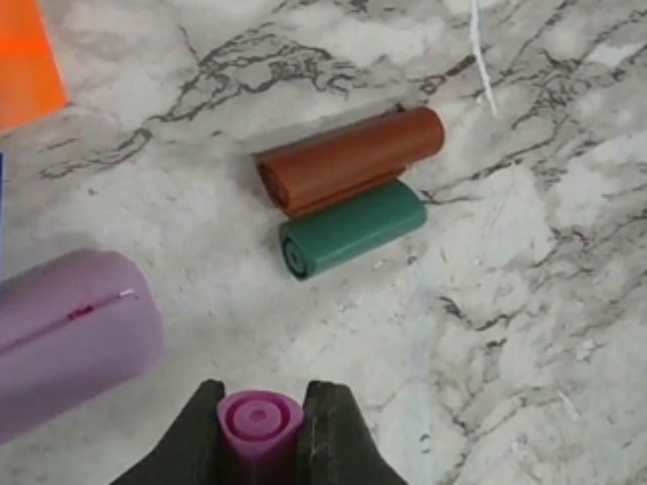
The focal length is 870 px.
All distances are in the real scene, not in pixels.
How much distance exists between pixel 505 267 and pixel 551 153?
31 mm

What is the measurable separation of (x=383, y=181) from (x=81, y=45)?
0.069 metres

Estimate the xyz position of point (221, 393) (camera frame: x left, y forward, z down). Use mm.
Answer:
(16, 134, 24)

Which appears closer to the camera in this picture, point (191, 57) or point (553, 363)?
point (191, 57)

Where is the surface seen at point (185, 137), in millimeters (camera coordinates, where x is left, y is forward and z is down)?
(26, 164, -20)

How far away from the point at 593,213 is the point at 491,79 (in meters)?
0.057

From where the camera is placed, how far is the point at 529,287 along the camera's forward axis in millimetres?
230

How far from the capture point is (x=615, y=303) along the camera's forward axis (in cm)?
25.3

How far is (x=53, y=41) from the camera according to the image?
0.146 meters

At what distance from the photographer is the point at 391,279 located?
0.201 metres

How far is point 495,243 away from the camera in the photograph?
21.8 centimetres

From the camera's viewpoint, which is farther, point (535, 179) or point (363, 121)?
point (535, 179)

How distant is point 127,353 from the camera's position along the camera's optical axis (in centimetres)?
14.9

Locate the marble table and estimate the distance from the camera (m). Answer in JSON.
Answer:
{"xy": [579, 43], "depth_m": 0.219}

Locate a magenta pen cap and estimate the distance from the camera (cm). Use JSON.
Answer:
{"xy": [261, 473], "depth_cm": 11.7}

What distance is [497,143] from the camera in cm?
21.1

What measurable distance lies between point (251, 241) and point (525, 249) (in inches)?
3.24

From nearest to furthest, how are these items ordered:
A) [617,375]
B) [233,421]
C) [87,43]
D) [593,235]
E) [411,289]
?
1. [233,421]
2. [87,43]
3. [411,289]
4. [593,235]
5. [617,375]

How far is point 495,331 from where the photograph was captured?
0.226 m
